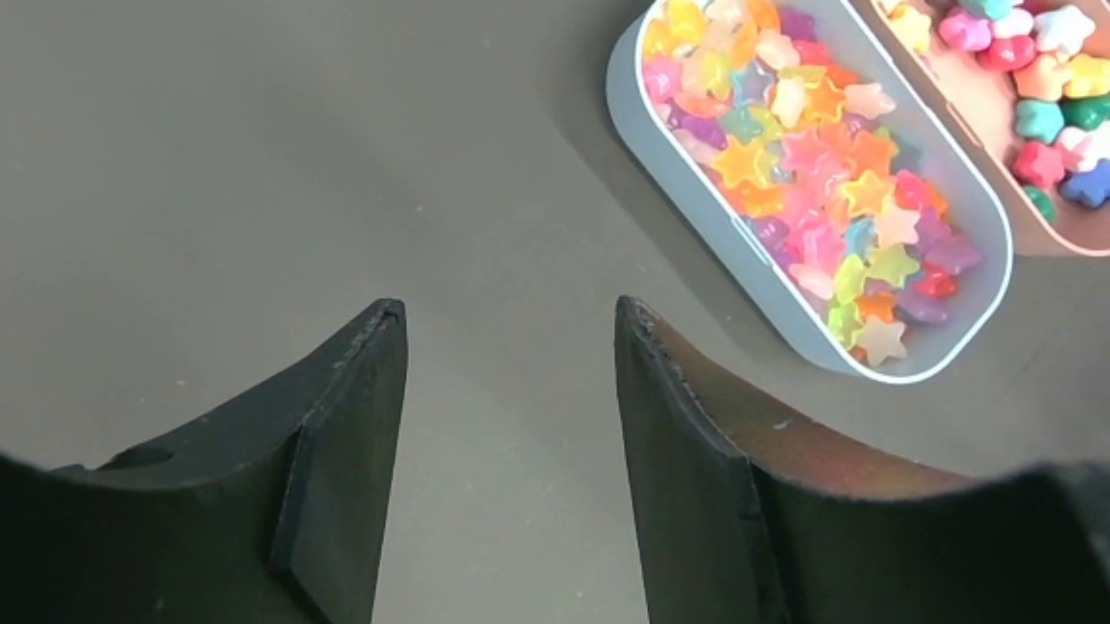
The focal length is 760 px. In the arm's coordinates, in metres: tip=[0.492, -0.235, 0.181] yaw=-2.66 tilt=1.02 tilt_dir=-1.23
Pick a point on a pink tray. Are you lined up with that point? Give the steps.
Pink tray: at (976, 99)
Going straight down, the gripper lands at: (431, 321)
Gap right in the picture ≈ 0.264 m
Gap up in the picture ≈ 0.105 m
Picture right, in the arm's axes = (cos(yaw), sin(yaw)) = (cos(-2.66), sin(-2.66)) = (-0.886, -0.463)
Picture up, in the arm's axes = (-sin(yaw), cos(yaw)) = (0.463, -0.886)
Move = gap right · picture right + gap up · picture up = 0.264 · (-0.886, -0.463) + 0.105 · (0.463, -0.886) = (-0.185, -0.215) m
New position = tip + move = (0.492, -0.235) + (-0.185, -0.215) = (0.307, -0.450) m
Distance to move = √((-0.185)² + (-0.215)²) = 0.284 m
Lined up (within 0.02 m)? 0.284 ≥ 0.02, so no
